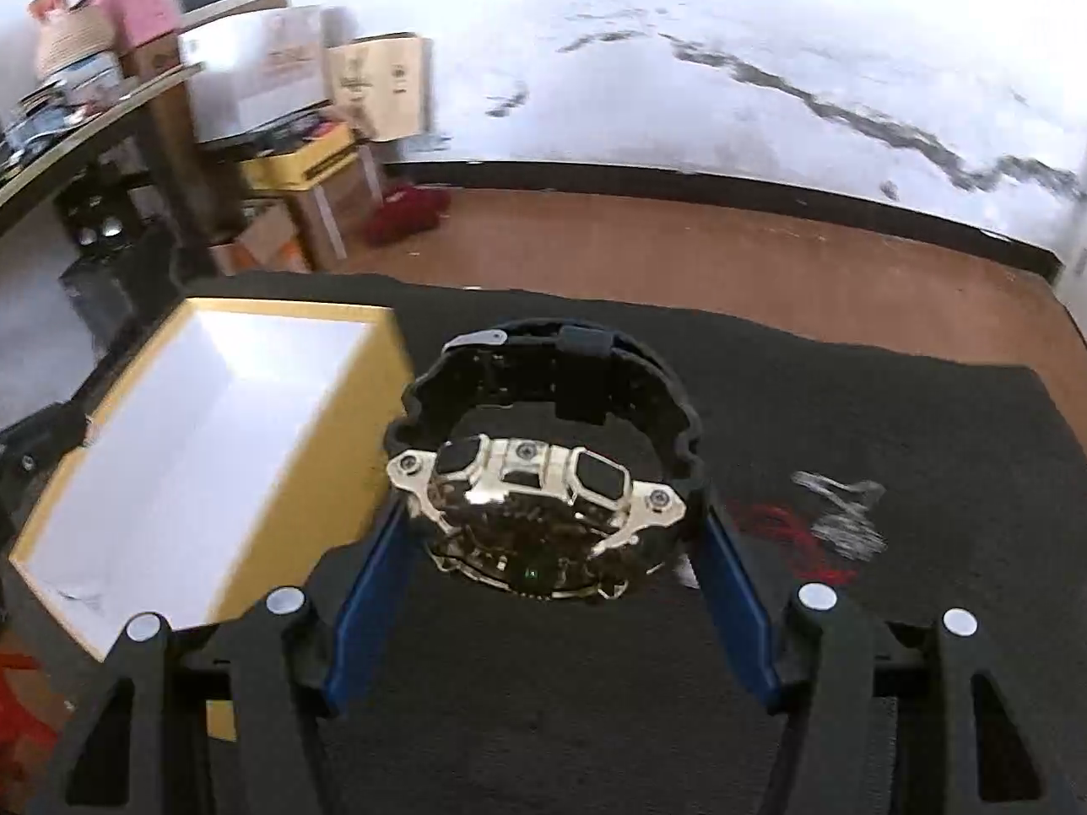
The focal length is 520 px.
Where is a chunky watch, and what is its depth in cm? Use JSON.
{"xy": [519, 515], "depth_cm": 8.6}
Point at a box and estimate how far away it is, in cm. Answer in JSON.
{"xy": [234, 457], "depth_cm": 39.8}
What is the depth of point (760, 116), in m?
1.285
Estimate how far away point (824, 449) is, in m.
0.368
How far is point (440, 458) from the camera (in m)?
0.092
